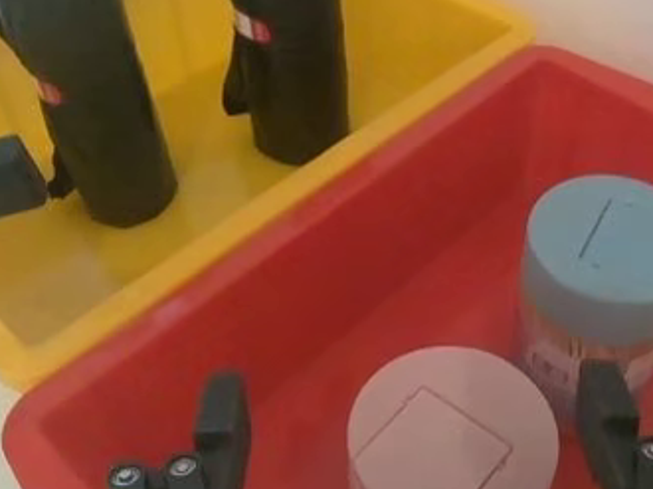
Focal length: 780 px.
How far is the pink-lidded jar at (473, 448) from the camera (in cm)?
17.5
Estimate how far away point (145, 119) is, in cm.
31.0
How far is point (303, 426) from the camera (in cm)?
27.0
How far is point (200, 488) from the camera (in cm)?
14.1
